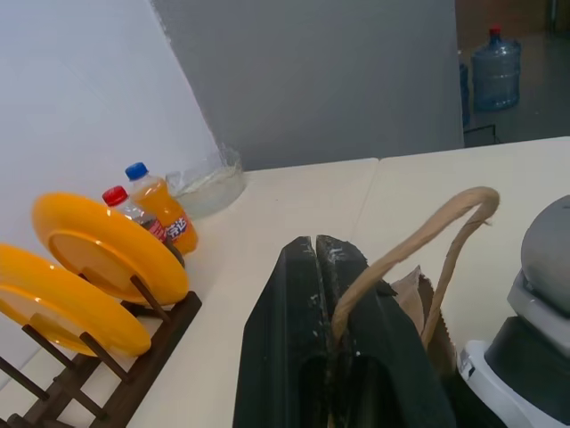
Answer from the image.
**Farther one, pixel column 141, row 24 or pixel column 311, row 274?**
pixel column 141, row 24

**distance from camera to pixel column 172, row 229?**
495 millimeters

**Compute the norm of the vector from pixel column 122, row 91 to pixel column 169, row 305.**
398 millimeters

**How far is pixel column 249, row 341 from where the picture was taken?**
63 millimeters

**Find the distance between pixel column 141, row 24 and pixel column 311, row 274.**
721 millimeters

**How much farther off is pixel column 122, row 91 than pixel column 82, row 358?**
204 millimeters

